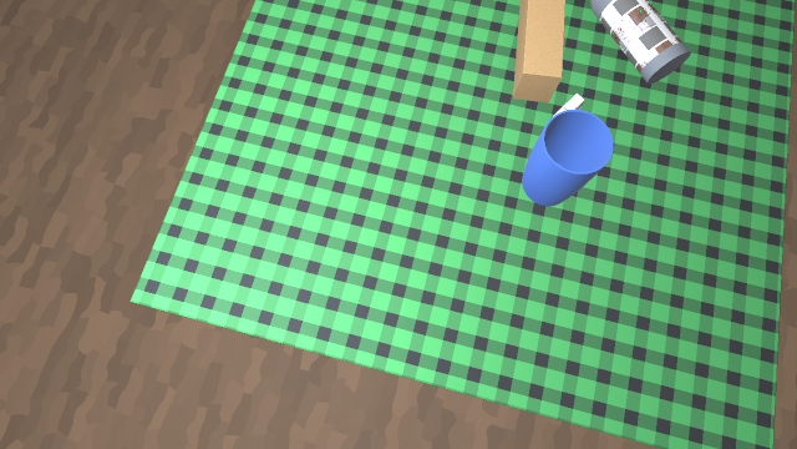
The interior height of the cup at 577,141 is 10.8 centimetres.
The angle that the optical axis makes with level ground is 73°.
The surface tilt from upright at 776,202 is 90°.
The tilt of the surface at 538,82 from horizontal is 90°.
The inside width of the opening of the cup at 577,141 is 6.6 centimetres.
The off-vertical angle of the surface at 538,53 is 90°.
